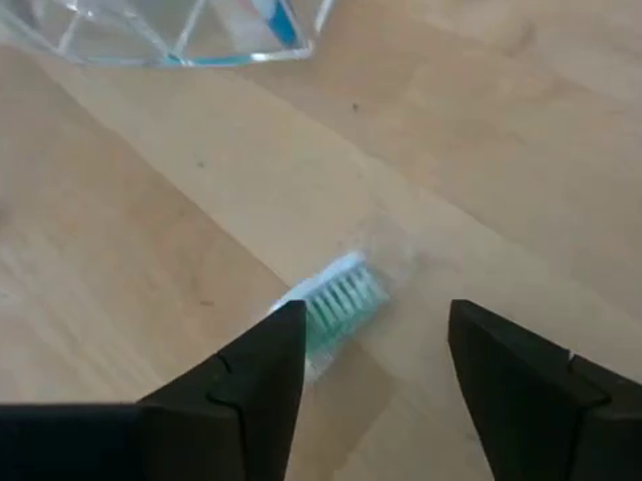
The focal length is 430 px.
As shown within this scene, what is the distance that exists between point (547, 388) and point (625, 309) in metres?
0.047

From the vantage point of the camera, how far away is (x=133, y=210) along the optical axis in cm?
15.7

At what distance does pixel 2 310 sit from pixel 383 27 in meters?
0.173

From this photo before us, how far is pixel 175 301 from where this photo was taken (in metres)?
0.139

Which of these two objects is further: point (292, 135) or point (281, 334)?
point (292, 135)

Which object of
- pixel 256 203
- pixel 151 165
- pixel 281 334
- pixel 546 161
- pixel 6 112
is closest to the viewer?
pixel 281 334

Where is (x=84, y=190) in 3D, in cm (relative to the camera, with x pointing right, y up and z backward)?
(-9.1, 1.9, -16.9)

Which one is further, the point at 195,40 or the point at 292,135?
the point at 195,40

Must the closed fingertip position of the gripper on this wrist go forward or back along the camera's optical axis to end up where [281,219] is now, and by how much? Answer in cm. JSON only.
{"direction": "forward", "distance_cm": 2.5}

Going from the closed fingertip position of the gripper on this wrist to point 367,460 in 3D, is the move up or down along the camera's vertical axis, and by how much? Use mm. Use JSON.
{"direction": "down", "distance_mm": 35}

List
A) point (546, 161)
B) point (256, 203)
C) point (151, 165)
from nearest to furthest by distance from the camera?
point (546, 161) < point (256, 203) < point (151, 165)

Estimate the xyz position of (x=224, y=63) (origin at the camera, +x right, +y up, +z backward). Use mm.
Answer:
(-36, 66, -163)

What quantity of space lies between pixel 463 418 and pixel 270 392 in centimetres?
5.4

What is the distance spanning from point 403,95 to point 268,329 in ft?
0.279

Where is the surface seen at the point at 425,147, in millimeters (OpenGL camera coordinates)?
(30, 27, -124)

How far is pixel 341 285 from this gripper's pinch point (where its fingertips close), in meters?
0.014

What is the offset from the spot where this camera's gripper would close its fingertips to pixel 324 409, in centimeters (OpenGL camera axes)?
(-1.4, -2.5, -0.4)

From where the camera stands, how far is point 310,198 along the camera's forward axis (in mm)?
132

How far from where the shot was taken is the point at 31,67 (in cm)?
20.7

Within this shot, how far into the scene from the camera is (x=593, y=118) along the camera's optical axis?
11.0 cm

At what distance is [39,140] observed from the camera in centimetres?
18.8

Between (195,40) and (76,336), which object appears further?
(195,40)

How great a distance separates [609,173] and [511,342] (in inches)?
2.27

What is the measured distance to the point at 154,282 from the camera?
144 mm

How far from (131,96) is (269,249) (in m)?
0.096

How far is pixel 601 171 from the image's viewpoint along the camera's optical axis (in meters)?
0.105

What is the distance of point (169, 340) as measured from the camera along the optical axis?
135 mm
